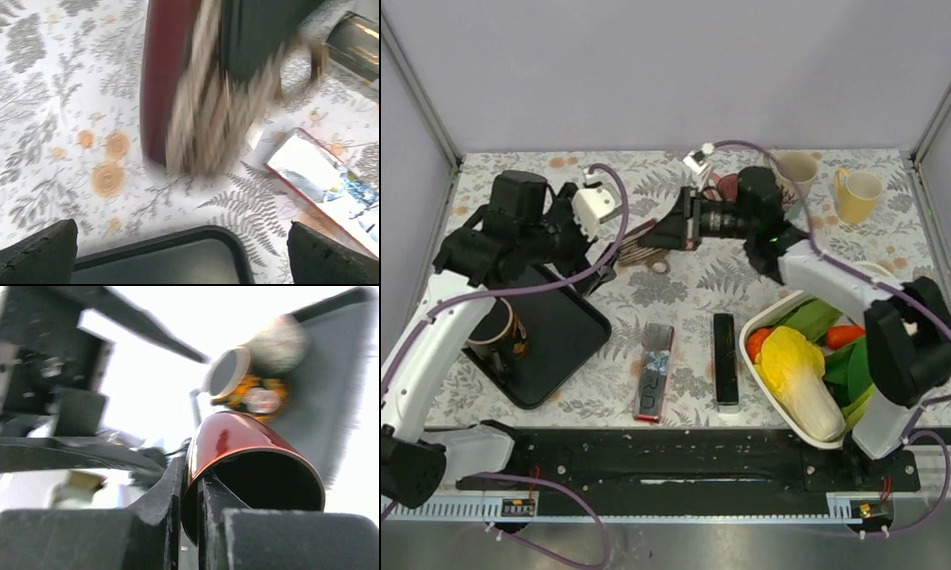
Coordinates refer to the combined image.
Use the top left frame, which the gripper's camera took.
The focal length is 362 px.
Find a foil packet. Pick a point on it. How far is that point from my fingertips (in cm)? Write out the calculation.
Where the fingertips would meet: at (179, 229), depth ≈ 14.9 cm
Foil packet: at (357, 204), depth ≈ 33.8 cm
Ahead = object depth − fingertip depth = 33.8 − 14.9 = 18.9 cm
Right of the fingertips ≈ 16.5 cm
Down from the fingertips ≈ 0.0 cm
Straight-line distance = √(ahead² + right² + down²) = √(18.9² + 16.5² + 0.0²) = 25.1 cm
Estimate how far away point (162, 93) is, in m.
0.153
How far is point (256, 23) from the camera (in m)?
0.127
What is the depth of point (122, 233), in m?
0.411
